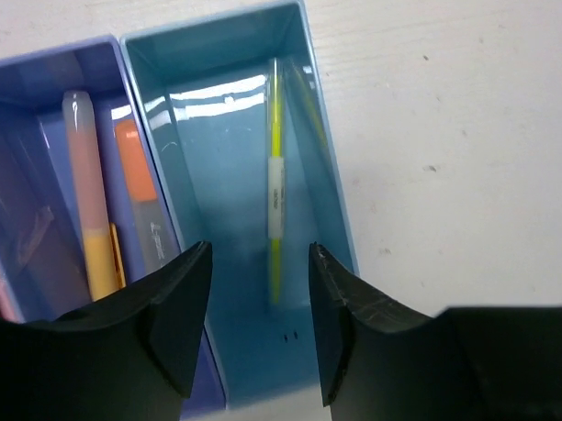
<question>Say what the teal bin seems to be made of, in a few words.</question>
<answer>Smooth, shiny plastic</answer>
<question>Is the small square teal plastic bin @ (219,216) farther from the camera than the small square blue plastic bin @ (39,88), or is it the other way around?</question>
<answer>The small square teal plastic bin.</answer>
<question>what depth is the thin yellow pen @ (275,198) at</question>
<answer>About 219 millimetres.</answer>
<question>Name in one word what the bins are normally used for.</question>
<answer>Storage</answer>
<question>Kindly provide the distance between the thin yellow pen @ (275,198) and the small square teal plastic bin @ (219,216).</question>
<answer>About 36 millimetres.</answer>
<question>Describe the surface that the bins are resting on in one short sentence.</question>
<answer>The bins are on a pale, whitish surface with a faint wood-like grain.</answer>
